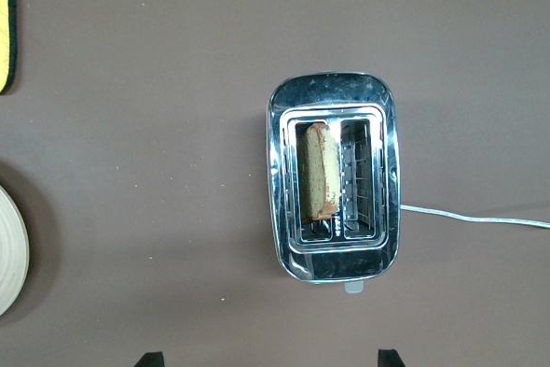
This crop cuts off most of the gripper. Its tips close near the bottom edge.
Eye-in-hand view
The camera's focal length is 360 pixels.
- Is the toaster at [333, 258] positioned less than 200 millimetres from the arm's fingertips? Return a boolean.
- False
